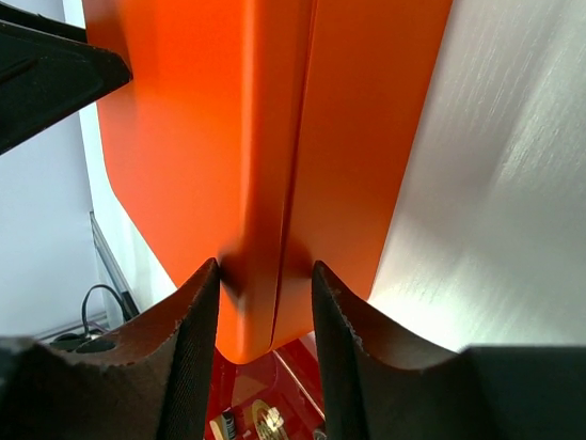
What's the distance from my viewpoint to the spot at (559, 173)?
110 millimeters
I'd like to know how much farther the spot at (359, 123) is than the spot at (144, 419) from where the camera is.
63 millimeters
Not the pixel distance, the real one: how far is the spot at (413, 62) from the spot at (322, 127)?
36 millimeters
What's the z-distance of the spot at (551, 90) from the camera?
107 millimeters
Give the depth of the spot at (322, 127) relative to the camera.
112 millimeters
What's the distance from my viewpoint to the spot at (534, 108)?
111 millimeters
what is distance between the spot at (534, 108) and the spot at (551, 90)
6 millimeters
